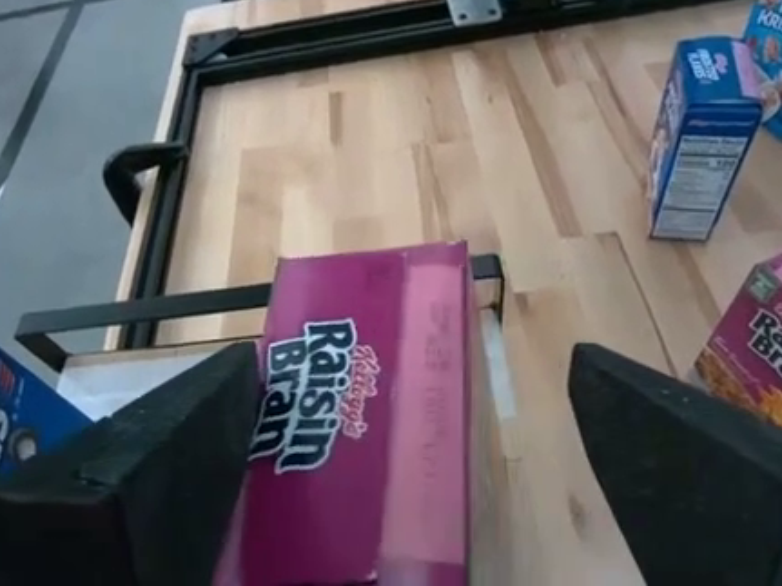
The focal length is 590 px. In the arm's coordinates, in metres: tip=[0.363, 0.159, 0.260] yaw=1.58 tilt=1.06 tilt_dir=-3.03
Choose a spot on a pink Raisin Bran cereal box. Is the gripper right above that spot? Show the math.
Pink Raisin Bran cereal box: at (358, 407)
Where the gripper would land: (417, 367)
Offset right in the image ≈ -0.010 m
Offset up in the image ≈ -0.010 m
Image right, in the arm's axes = (cos(yaw), sin(yaw)) = (cos(1.58), sin(1.58)) = (-0.009, 1.000)
Image up, in the arm's axes = (-sin(yaw), cos(yaw)) = (-1.000, -0.009)
Move = offset right · image right + offset up · image up = -0.010 · (-0.009, 1.000) + (-0.010) · (-1.000, -0.009) = (0.010, -0.010) m
New position = tip + move = (0.363, 0.159) + (0.010, -0.010) = (0.373, 0.149) m
Distance to move = √(0.010² + (-0.010)²) = 0.014 m
Lined up (within 0.02 m)? 0.014 < 0.02, so yes
